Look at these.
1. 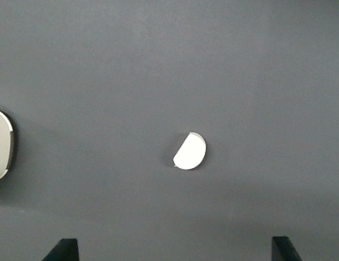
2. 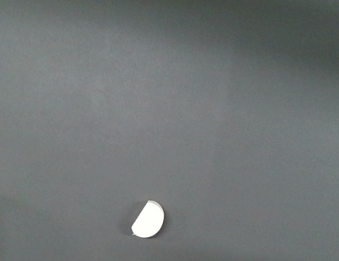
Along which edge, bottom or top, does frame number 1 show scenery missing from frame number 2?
bottom

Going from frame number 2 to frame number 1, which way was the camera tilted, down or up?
down

